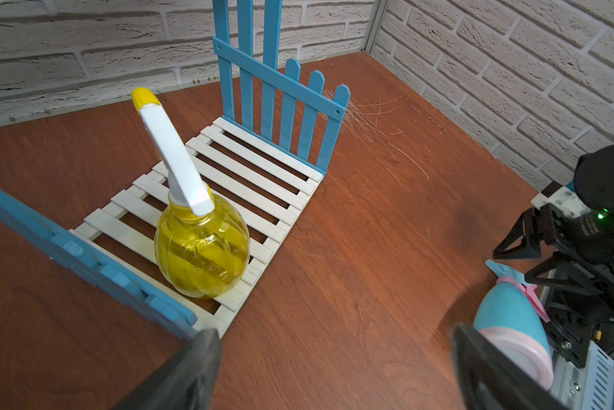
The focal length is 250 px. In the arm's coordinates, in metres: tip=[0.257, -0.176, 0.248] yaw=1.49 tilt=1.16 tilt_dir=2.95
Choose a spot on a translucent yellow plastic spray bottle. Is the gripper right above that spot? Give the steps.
Translucent yellow plastic spray bottle: pixel (202, 239)
Spot straight below the gripper: (287, 383)
Error right in the image: about -0.094 m
Error up in the image: about 0.087 m
Image right, in the arm's axes = (cos(yaw), sin(yaw)) = (cos(1.49), sin(1.49)) = (0.081, 0.997)
Image up, in the arm's axes = (-sin(yaw), cos(yaw)) = (-0.997, 0.081)
Move = error right * image right + error up * image up = -0.094 * (0.081, 0.997) + 0.087 * (-0.997, 0.081) = (-0.094, -0.087) m
Target = tip + move = (0.257, -0.176) + (-0.094, -0.087) = (0.163, -0.263) m
Length of the move = sqrt((-0.094)^2 + (-0.087)^2) = 0.128 m
Lined up (within 0.02 m)? 0.128 >= 0.02, so no
